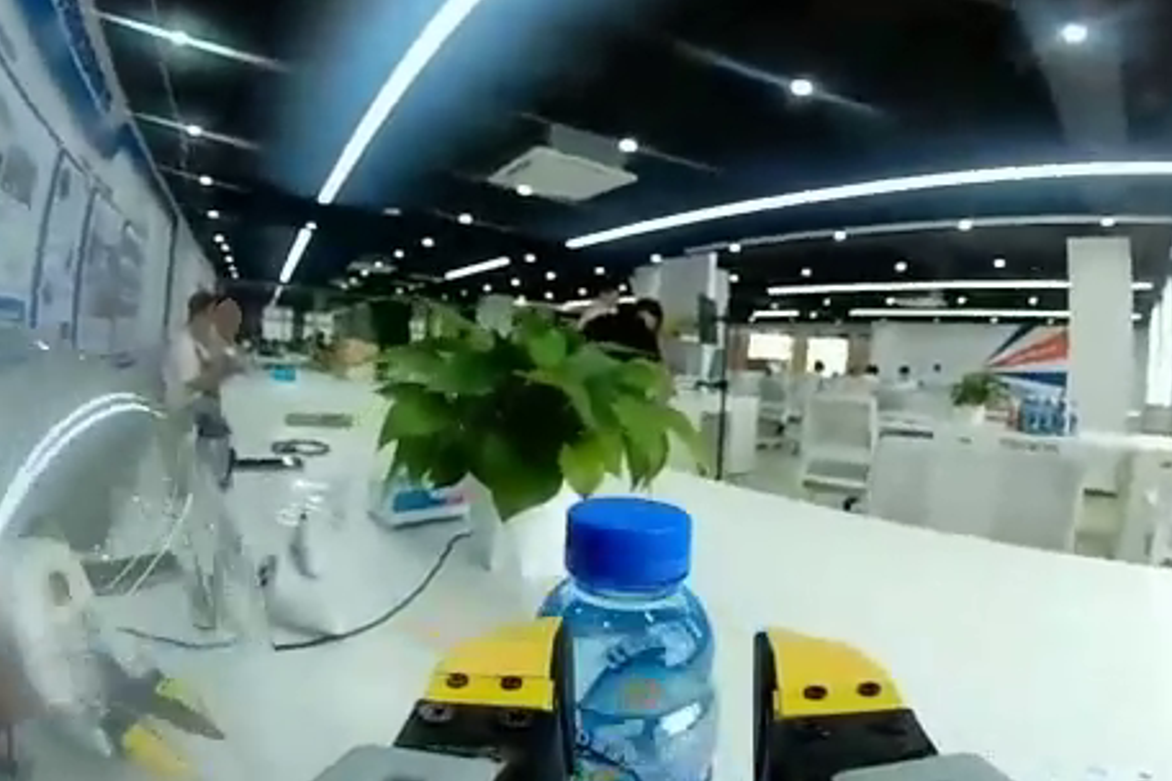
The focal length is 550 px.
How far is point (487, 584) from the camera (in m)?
0.578
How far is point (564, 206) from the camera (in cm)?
491.2
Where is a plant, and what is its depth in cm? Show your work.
Pixel: (528, 407)
Edges: (542, 317), (542, 502)
Span in the image = 502 − 317 = 185 px
Actual span ≈ 19.5 cm
Distance from the camera = focal length × actual span / span in the image = 550 × 19.5 / 185 = 58.0 cm
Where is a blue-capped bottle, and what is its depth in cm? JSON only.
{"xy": [641, 638], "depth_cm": 14.9}
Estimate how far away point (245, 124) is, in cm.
298.1
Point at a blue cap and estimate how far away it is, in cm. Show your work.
Pixel: (625, 540)
Edges: (566, 543), (690, 543)
Span in the image = 690 − 566 = 124 px
Actual span ≈ 3.7 cm
Distance from the camera = focal length × actual span / span in the image = 550 × 3.7 / 124 = 16.4 cm
